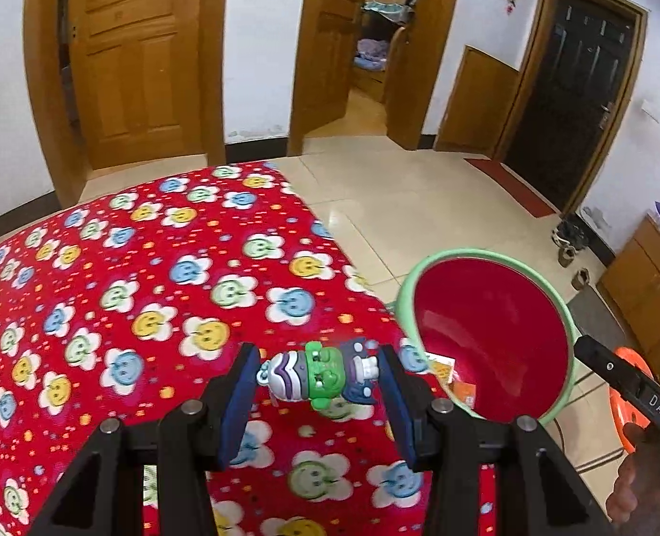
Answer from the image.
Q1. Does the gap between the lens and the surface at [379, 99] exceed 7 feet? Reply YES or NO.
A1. YES

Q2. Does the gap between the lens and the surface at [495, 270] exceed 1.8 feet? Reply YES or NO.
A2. NO

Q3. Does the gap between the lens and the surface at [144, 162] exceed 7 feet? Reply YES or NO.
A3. NO

